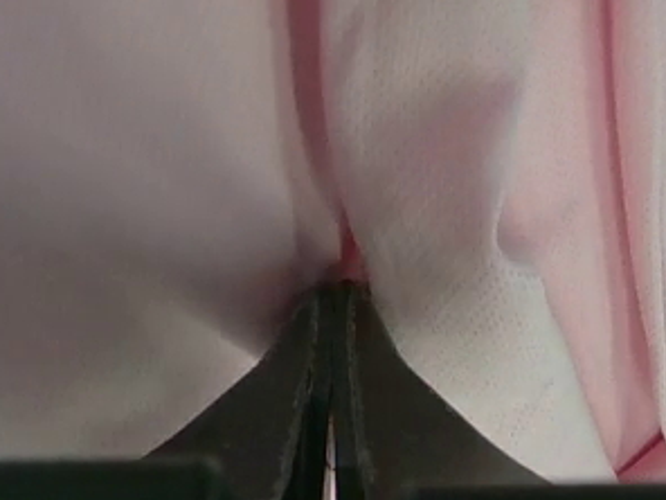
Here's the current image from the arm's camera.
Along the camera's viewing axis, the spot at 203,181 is 12.8 centimeters out.
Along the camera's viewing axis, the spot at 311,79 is 12.7 centimeters out.
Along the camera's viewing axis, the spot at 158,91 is 11.8 centimeters out.
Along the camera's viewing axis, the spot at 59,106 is 11.5 centimeters out.
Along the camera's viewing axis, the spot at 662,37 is 14.8 centimeters out.
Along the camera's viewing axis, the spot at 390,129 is 13.2 centimeters out.
